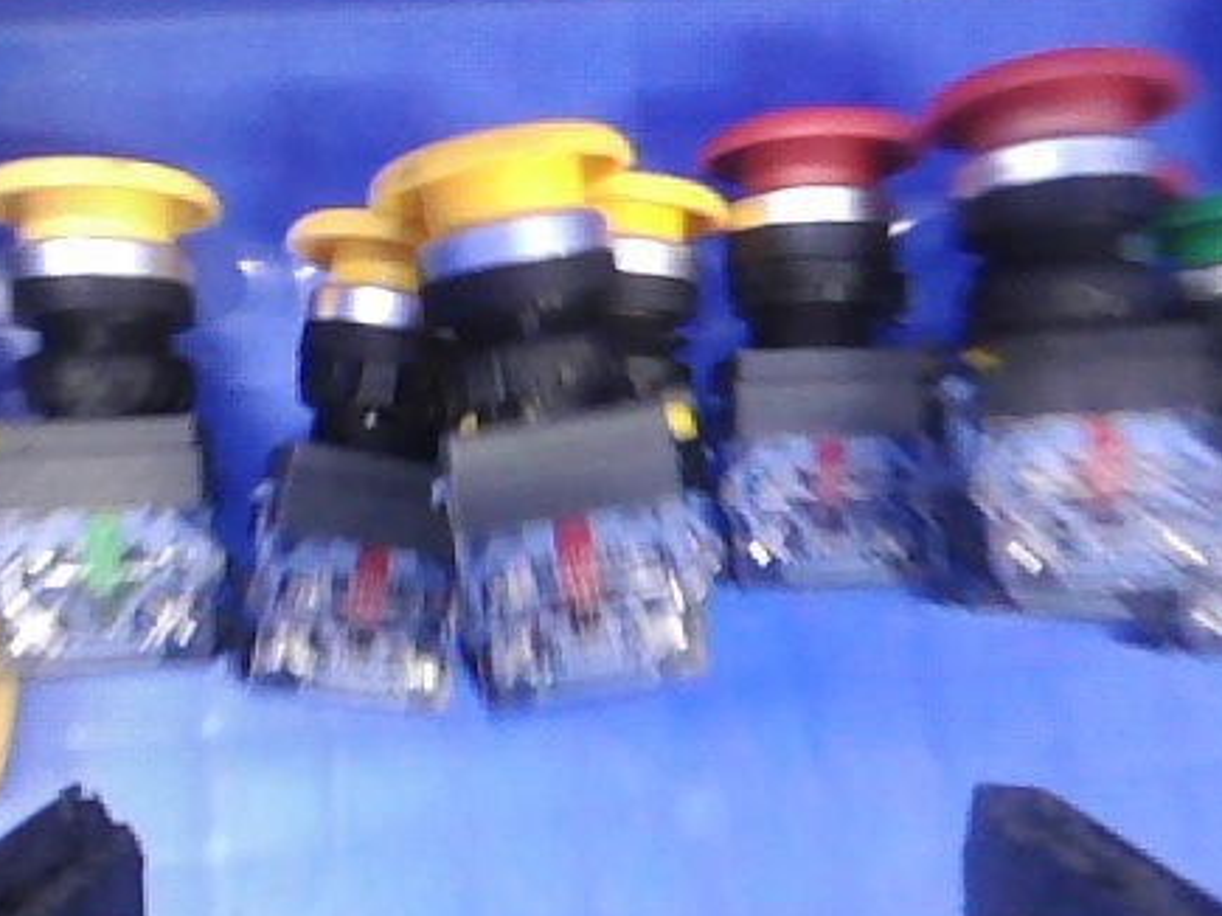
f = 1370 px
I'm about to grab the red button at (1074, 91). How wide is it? To fit around the red button at (1074, 91), the fingers should spread 0.4 in.
